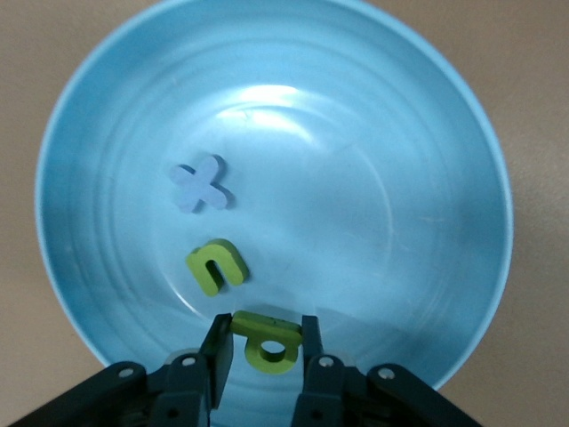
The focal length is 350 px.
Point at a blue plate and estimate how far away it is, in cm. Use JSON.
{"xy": [366, 218], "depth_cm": 15.8}
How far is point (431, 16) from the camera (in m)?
0.14
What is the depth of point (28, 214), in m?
0.18
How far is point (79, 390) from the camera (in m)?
0.10
